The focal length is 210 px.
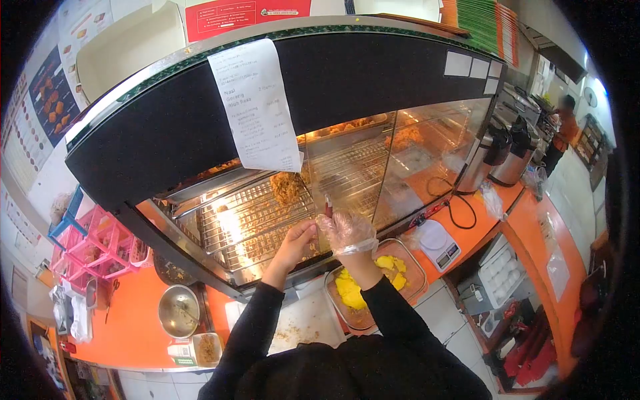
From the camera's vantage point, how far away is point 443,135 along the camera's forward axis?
61.3 centimetres

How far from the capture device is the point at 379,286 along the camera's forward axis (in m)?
0.36

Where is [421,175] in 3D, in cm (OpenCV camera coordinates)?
(45.2, -9.4, 72.0)

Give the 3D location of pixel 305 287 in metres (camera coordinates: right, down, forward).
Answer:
(-0.004, 0.277, 0.604)

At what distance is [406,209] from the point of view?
0.63 meters

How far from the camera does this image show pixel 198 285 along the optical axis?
0.66m

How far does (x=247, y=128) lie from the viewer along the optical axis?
155 millimetres

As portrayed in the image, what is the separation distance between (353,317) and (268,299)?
0.32 meters

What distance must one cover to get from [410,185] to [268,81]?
0.73 metres

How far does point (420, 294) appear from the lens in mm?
551

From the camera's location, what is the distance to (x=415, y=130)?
549 millimetres

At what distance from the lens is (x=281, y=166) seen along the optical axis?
0.650ft

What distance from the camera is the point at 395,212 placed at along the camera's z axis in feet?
2.06

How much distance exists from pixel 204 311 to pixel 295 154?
67.8 centimetres

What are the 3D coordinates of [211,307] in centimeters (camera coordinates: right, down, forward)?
(-33.3, 37.9, 58.9)

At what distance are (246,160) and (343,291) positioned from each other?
531 mm

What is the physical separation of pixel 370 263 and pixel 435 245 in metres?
0.46
